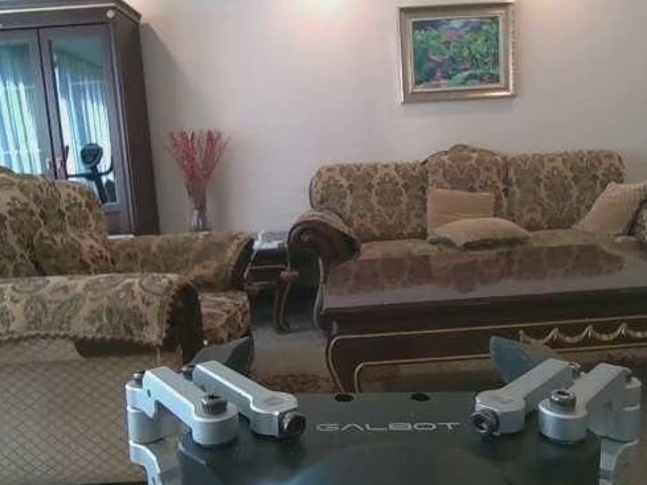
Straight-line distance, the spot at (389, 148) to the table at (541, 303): 7.5 feet.
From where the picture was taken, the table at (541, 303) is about 5.3 feet away.
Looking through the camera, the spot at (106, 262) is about 6.9 feet away.
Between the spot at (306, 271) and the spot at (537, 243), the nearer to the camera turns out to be the spot at (537, 243).
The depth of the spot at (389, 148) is 12.2 feet.
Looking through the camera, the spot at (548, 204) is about 11.0 feet away.
